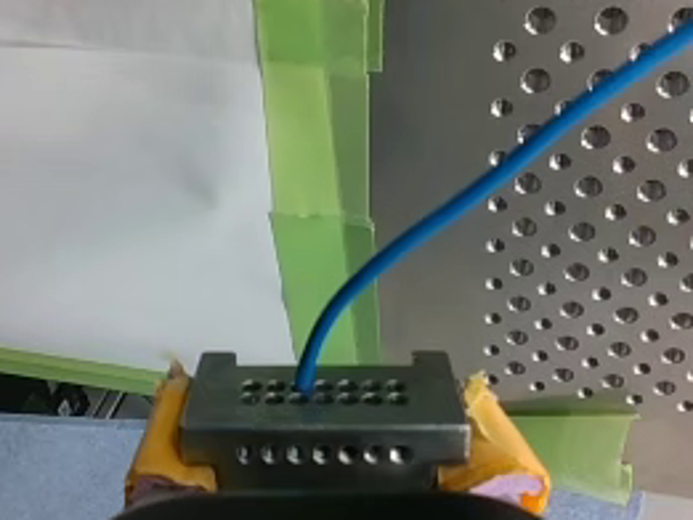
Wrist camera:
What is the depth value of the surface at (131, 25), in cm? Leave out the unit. 29.1
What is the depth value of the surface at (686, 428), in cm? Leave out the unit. 35.8
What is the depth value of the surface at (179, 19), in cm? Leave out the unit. 28.4
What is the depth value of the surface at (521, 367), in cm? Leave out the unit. 36.0
